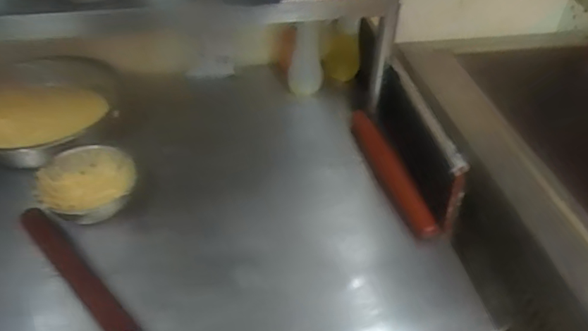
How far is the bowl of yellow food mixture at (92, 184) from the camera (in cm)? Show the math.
Opposite edges: (34, 184), (135, 184)
True size: about 19.0 cm
Size in the image = 135 - 34 = 101 px
Focal length: about 520 px
Distance from the camera = focal length * true size / size in the image = 520 * 19.0 / 101 = 97.8 cm
